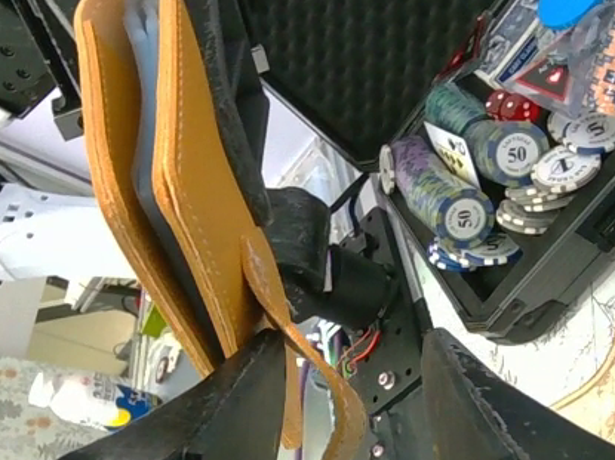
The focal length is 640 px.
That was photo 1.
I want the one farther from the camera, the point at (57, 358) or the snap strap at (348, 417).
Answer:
The point at (57, 358)
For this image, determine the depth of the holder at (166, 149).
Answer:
About 0.120 metres
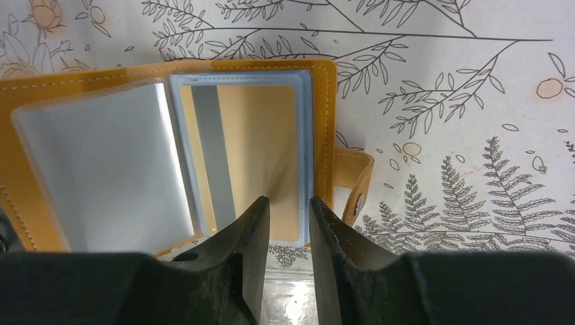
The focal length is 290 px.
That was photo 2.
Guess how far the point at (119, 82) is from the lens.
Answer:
About 0.128 metres
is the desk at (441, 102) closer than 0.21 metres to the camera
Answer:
Yes
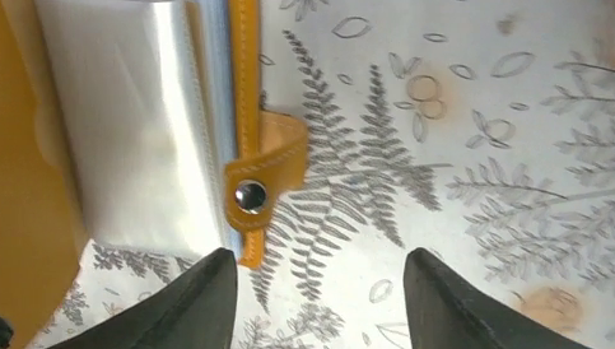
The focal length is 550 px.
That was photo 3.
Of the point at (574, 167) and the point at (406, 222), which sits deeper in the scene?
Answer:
The point at (406, 222)
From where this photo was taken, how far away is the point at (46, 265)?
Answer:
About 0.189 metres
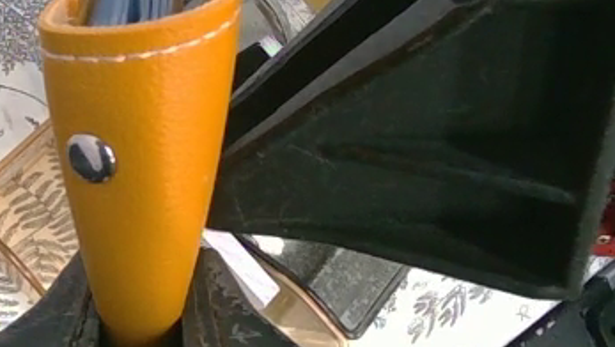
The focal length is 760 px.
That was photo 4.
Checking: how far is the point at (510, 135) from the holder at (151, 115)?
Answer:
About 0.089 metres
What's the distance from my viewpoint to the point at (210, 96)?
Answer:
About 0.088 metres
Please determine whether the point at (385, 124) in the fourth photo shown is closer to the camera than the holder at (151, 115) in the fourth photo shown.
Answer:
No
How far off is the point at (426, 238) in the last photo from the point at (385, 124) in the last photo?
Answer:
About 0.028 metres
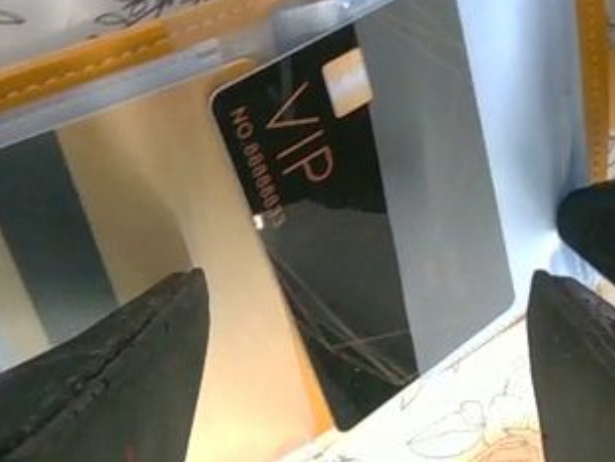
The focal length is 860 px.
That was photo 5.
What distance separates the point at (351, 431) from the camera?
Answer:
About 0.206 metres
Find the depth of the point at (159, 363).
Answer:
About 0.118 metres
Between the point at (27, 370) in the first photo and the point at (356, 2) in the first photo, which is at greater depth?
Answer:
The point at (27, 370) in the first photo
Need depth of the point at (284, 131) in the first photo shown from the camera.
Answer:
About 0.805 metres
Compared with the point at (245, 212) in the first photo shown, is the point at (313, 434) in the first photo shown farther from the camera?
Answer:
Yes
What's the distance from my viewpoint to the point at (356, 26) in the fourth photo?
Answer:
About 0.170 metres
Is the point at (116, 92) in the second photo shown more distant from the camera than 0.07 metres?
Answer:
Yes
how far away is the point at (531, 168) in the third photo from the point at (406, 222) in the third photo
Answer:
About 0.043 metres
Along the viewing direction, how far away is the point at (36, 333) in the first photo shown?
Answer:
About 2.808 metres
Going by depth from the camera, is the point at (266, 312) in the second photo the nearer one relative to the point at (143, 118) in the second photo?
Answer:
No
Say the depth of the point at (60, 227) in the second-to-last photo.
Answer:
About 0.343 metres
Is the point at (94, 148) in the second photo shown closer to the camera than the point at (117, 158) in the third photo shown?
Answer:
Yes
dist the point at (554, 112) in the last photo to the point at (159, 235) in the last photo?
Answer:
About 0.092 metres
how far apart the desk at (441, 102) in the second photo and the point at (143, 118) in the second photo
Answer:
About 0.134 metres
